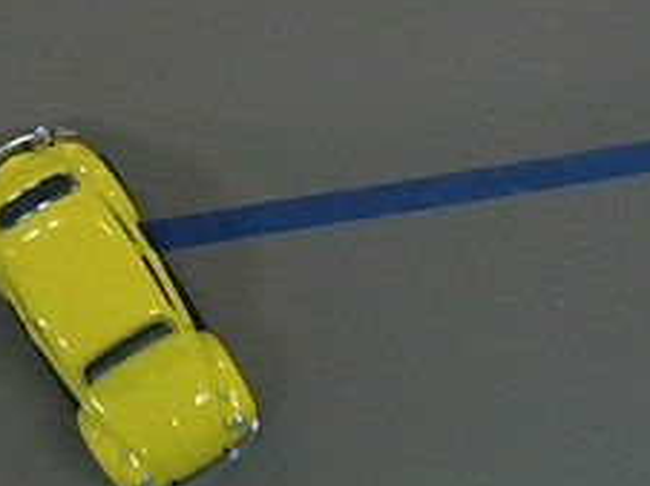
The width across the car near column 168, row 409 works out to 42mm.
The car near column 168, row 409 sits 374mm from the camera.
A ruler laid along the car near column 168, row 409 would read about 118mm.
